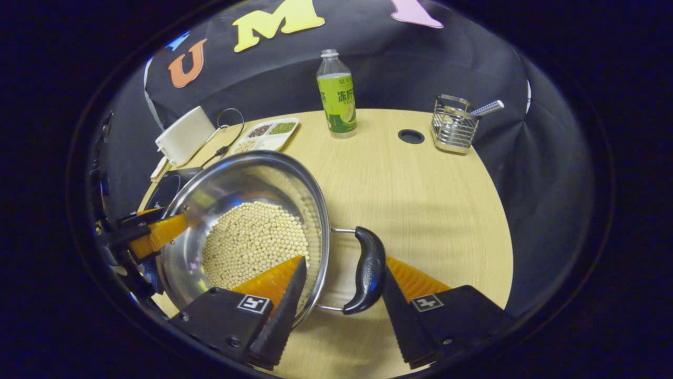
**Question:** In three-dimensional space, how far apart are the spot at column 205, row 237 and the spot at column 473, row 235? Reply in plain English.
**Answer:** Going straight from the spot at column 205, row 237 to the spot at column 473, row 235 covers 40.4 cm.

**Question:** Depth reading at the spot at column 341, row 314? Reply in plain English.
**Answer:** Looking through the camera, the spot at column 341, row 314 is about 13.6 cm away.

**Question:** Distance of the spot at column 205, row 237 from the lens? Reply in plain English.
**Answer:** The spot at column 205, row 237 is at a depth of 20.9 cm.

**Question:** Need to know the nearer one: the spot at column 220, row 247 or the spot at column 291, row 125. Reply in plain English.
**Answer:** Weighing the spot at column 220, row 247 against the spot at column 291, row 125 for camera distance, the nearer is the spot at column 220, row 247.

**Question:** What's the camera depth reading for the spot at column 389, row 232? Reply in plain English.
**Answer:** The distance between the camera and the spot at column 389, row 232 comes out to 19.1 cm.

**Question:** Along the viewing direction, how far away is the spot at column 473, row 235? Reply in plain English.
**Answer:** Measured from the camera, the spot at column 473, row 235 is 16.2 cm away.

